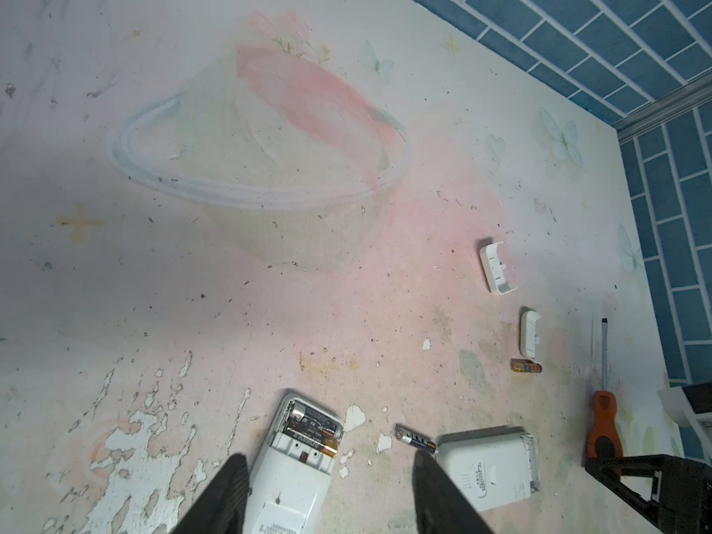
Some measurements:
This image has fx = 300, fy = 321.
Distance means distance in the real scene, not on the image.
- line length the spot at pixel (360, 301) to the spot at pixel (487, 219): 22 cm
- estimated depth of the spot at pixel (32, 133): 17 cm
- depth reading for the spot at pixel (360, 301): 27 cm
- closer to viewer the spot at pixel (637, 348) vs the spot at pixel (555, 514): the spot at pixel (555, 514)
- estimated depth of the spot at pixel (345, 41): 33 cm
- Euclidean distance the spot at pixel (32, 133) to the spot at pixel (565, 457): 57 cm
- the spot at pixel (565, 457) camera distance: 37 cm
